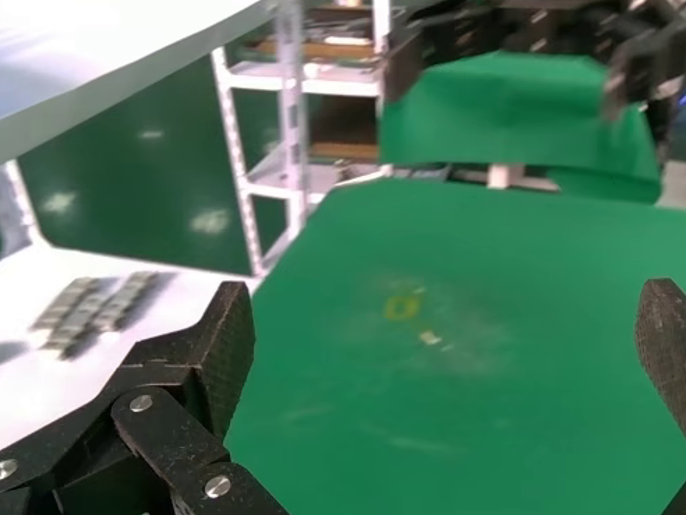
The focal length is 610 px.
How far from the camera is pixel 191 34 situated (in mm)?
481

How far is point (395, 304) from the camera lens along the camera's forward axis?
638 mm

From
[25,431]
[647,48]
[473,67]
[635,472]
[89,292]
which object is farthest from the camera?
[473,67]

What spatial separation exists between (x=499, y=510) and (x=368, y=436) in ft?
0.39

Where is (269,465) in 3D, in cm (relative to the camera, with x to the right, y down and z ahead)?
(-5.5, 16.1, 47.6)

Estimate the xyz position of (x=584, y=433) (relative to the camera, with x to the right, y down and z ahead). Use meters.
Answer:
(0.202, 0.146, 0.486)

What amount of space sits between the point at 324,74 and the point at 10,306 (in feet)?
3.30

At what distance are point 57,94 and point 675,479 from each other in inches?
19.80

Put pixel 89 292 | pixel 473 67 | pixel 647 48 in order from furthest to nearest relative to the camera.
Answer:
pixel 473 67 → pixel 89 292 → pixel 647 48

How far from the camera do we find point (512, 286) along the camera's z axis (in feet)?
2.15

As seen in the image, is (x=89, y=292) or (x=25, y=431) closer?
(x=25, y=431)

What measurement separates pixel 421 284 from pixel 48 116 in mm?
413

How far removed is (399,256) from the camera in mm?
712

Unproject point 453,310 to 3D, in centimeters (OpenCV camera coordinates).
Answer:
(11.7, 5.5, 62.6)

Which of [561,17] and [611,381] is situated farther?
[611,381]

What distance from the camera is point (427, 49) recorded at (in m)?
0.32

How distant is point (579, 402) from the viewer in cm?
51.5

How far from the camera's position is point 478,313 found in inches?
24.45

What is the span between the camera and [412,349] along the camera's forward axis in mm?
580

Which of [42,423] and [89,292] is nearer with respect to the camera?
[42,423]

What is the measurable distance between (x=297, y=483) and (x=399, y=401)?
115mm

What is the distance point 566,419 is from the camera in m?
0.50

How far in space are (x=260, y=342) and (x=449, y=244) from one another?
0.871 ft
